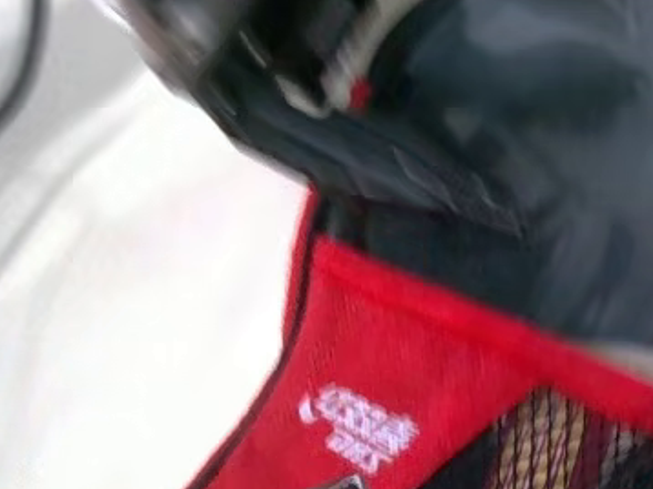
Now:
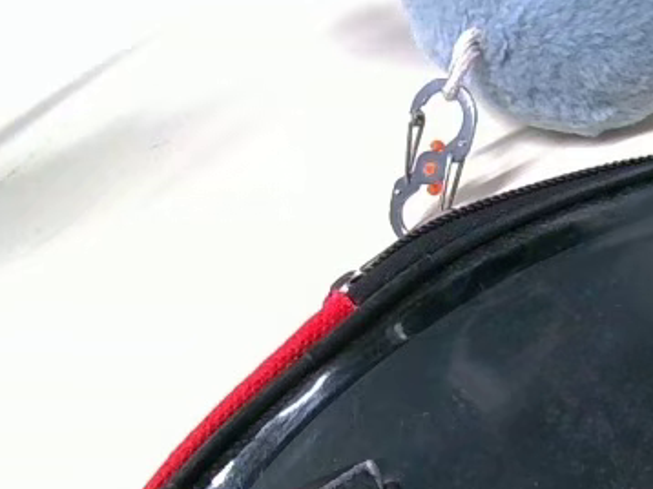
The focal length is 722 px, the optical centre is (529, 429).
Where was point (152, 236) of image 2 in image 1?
[157, 167]
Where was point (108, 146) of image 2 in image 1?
[94, 123]
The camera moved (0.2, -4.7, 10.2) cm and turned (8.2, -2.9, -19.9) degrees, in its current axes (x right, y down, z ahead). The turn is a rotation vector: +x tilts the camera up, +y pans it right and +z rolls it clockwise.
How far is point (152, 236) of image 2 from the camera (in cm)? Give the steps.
In image 1: (157, 167)
Lens distortion: small
With the camera's turn undone = (157, 167) rotated by (-8.2, 2.9, 19.9) degrees = (304, 186)
Parallax in x = 304 - 152 = 152 px
Pixels from centre = 304 - 529 = -225 px
Depth = (focal length * move right - pixels from centre * move ahead) / parallax = (722 * 0.2 - (-225) * 10.2) / 152 = (144.4 - (-2295)) / 152 = 2439.4 / 152 = 16.0 cm
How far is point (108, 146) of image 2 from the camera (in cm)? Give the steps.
In image 1: (94, 123)
Lens distortion: too large to triangulate
Depth by eye: about 17.8 cm
